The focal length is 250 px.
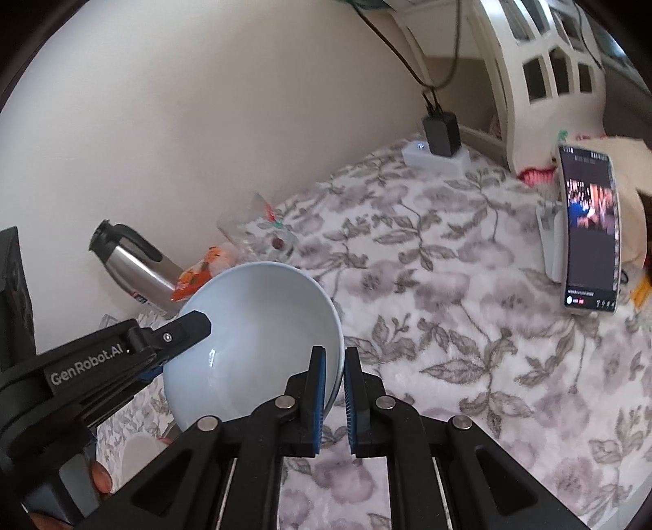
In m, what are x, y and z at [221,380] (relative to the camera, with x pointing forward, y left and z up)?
(0.143, 0.070, -0.060)

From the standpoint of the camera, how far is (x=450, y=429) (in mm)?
60

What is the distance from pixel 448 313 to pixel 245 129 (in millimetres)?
487

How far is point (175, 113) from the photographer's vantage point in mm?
343

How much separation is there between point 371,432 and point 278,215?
19.04 inches

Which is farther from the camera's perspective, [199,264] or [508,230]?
[199,264]

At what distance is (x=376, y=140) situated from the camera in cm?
47.8

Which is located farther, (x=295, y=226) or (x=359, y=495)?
(x=295, y=226)

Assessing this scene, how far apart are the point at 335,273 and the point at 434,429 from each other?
266 mm

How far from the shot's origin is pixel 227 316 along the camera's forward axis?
0.526ft

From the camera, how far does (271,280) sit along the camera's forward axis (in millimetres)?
154

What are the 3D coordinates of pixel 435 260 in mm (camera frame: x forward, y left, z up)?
(271, -122, 31)

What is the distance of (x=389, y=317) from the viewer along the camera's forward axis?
260mm

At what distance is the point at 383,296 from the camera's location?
276 millimetres

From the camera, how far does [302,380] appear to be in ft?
0.301

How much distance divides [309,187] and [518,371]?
0.508 metres

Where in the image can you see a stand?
(553,246)

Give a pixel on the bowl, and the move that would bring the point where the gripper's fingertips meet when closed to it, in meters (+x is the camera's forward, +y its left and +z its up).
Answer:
(261,334), offset (0.028, 0.046, 0.006)

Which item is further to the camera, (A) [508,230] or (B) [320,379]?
(A) [508,230]
